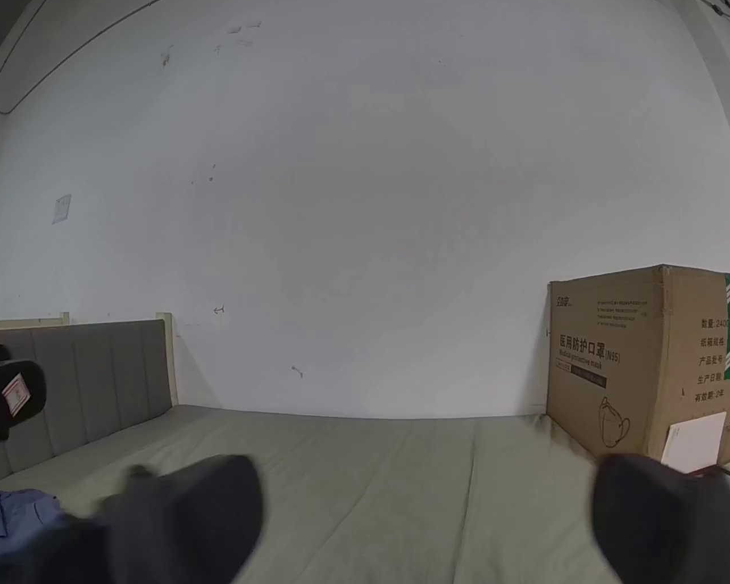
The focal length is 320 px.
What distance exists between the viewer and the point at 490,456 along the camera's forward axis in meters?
0.726

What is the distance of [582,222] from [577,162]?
26.2 cm

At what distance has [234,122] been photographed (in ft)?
4.131

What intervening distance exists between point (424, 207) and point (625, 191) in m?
0.866

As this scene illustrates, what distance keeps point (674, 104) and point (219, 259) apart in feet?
7.593

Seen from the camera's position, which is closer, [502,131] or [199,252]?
[502,131]

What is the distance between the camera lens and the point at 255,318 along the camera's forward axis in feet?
3.919

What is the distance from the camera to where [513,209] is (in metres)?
1.074

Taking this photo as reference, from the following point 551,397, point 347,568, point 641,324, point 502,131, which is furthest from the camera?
point 502,131

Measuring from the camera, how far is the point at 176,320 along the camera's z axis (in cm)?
125.0

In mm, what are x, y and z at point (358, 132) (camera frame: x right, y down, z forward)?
(-45, -620, 1173)

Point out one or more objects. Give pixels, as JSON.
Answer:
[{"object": "shirt", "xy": [5, 517]}]

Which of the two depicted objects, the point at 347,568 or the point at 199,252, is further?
the point at 199,252

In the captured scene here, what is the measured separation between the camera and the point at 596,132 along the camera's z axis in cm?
102.3

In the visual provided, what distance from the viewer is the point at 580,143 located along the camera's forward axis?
40.75 inches

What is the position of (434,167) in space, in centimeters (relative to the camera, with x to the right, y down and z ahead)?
(24.5, -46.7, 112.4)

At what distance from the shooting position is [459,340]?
1085mm

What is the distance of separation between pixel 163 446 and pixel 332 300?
2.444ft
